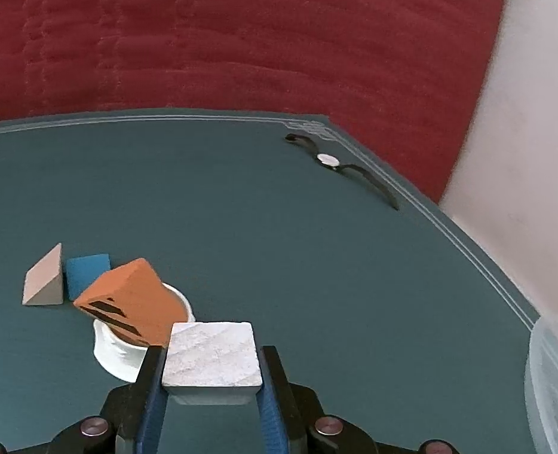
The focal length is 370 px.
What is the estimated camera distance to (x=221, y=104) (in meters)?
0.535

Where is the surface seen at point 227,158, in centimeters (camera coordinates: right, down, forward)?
(-5.6, -7.8, 41.2)

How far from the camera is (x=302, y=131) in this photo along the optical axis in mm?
547

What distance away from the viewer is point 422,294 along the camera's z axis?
0.310m

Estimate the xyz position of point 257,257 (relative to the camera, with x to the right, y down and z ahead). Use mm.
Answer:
(-16, 24, 287)

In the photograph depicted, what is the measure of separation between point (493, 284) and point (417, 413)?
8.91 inches

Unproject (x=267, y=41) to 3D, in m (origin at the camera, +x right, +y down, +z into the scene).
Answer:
(-0.008, -0.280, 0.510)

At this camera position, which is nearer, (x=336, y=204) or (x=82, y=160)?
(x=82, y=160)

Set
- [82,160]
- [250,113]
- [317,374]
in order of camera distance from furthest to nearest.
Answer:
[250,113]
[82,160]
[317,374]

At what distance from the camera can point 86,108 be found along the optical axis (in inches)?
17.04

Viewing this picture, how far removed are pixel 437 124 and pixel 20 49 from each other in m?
0.836

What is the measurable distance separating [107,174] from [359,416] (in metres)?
0.299

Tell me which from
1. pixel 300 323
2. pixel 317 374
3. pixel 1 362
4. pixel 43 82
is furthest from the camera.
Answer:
pixel 43 82

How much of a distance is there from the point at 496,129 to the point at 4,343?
106.3 centimetres

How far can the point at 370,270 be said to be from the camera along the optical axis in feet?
1.033

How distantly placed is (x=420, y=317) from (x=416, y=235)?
0.130 m

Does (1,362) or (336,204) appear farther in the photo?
(336,204)

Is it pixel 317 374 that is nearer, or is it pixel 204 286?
pixel 317 374

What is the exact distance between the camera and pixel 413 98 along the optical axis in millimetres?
721

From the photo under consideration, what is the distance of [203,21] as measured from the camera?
44.9 cm

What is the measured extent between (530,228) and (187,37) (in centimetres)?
87.0

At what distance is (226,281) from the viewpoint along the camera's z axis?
25.7cm

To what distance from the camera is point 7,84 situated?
35.3 cm
